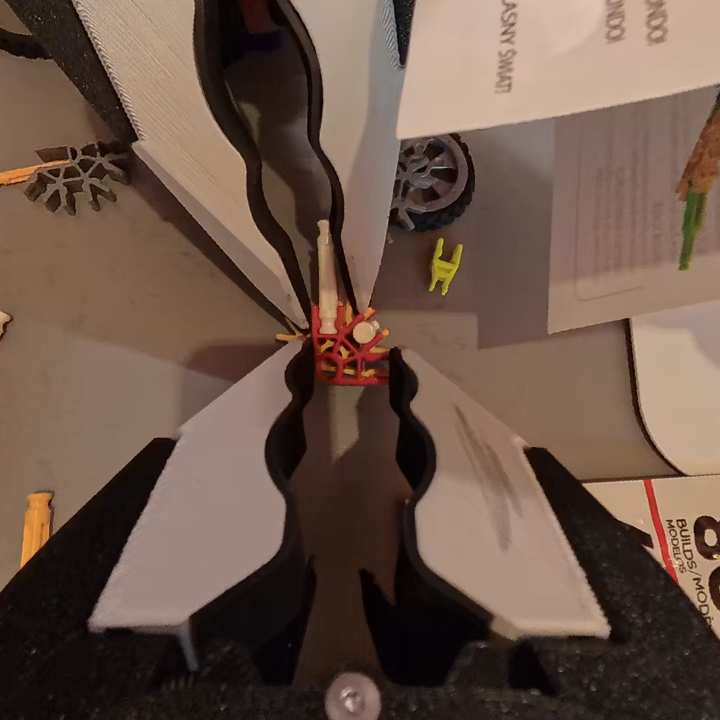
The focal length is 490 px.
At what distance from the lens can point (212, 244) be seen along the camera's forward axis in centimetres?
17.2

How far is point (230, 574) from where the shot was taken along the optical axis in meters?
0.066

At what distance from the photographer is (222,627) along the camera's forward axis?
62mm

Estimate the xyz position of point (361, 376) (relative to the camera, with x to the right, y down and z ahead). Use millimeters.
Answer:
(0, 6, 151)

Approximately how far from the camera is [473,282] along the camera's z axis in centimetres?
18.3

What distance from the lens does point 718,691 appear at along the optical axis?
0.054 metres

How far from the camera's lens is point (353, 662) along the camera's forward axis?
138 millimetres

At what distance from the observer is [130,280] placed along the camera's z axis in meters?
0.164

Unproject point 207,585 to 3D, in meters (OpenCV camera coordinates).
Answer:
(-0.021, 0.031, 0.065)

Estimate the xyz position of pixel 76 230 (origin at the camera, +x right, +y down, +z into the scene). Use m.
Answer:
(-0.096, -0.042, 0.167)

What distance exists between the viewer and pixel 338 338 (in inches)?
5.79

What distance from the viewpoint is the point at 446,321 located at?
17.6cm
